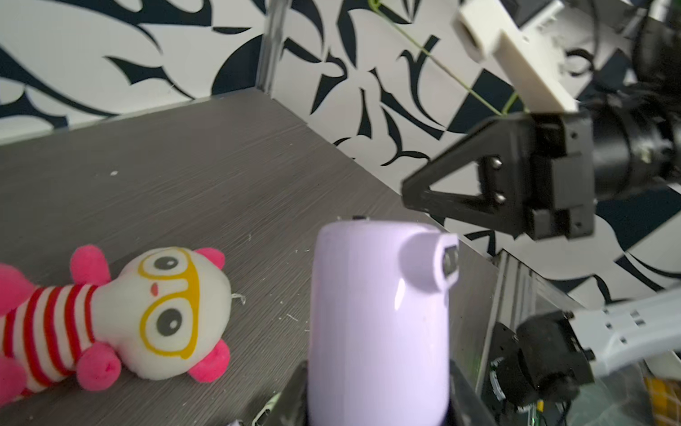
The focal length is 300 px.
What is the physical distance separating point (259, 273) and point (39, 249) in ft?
0.782

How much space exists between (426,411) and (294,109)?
84.1 centimetres

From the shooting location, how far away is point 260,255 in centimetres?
46.6

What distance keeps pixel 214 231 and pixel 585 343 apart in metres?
0.506

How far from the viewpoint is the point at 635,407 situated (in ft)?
1.624

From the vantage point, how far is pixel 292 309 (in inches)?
16.68

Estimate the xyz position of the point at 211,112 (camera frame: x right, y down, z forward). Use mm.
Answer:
(-268, -201, 667)

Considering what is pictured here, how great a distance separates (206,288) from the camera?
327 millimetres

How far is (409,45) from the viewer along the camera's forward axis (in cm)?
61.4

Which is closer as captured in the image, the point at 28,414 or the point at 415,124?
the point at 28,414

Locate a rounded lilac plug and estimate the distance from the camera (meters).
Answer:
(427, 267), 0.065 meters

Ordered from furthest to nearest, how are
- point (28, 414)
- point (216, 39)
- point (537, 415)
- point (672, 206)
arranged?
point (216, 39), point (672, 206), point (537, 415), point (28, 414)

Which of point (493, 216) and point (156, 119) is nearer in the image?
point (493, 216)

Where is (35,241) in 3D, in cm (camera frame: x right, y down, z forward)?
(-34.5, 3.0, 38.6)

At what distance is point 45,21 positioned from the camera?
0.443m

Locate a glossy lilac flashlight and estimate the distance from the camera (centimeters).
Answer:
(377,345), 6.7 centimeters

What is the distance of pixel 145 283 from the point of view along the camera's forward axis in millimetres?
307

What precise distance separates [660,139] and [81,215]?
57.6cm

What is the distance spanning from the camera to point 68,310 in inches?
11.24
